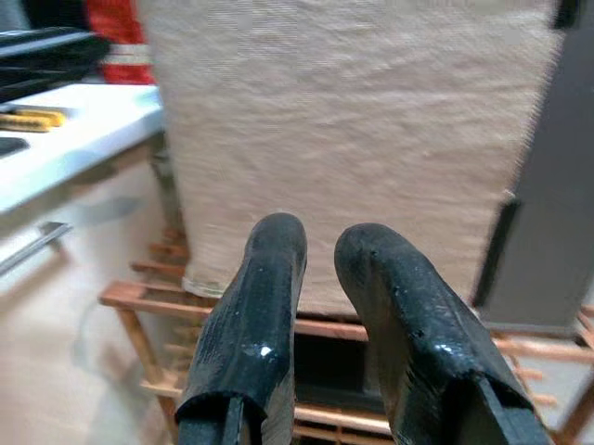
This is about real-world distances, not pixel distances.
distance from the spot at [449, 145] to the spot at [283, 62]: 0.147 m
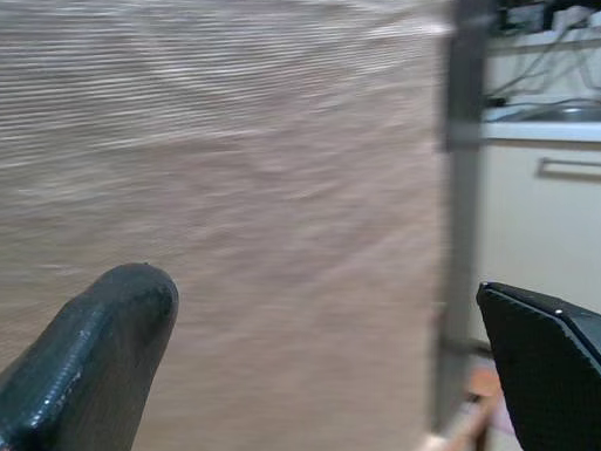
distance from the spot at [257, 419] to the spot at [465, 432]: 0.309 m
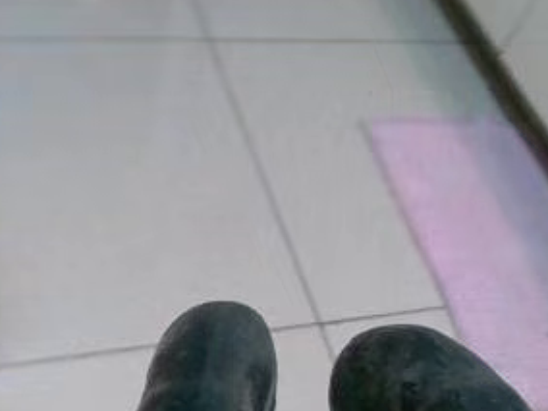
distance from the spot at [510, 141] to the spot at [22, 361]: 0.795 m
